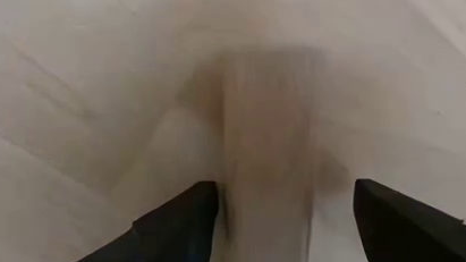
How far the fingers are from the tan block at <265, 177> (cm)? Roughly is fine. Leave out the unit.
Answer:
1
